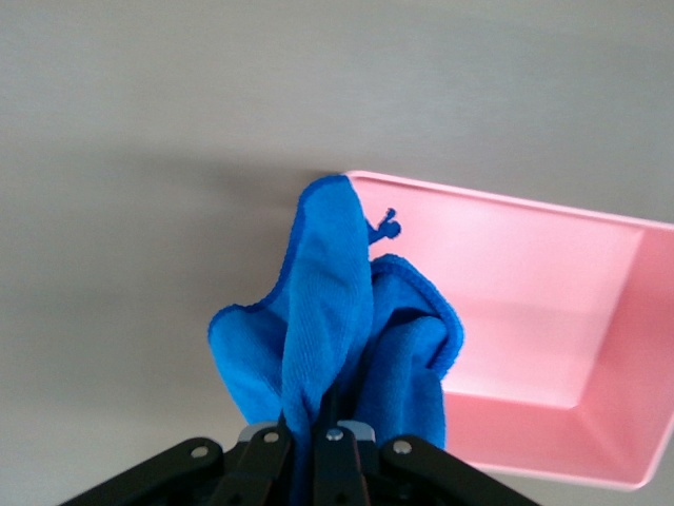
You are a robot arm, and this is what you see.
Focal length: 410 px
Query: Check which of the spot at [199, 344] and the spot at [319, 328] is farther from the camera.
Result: spot at [199, 344]
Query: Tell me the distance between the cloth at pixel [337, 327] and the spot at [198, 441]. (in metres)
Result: 0.055
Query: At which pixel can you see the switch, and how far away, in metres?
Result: Not in this picture.
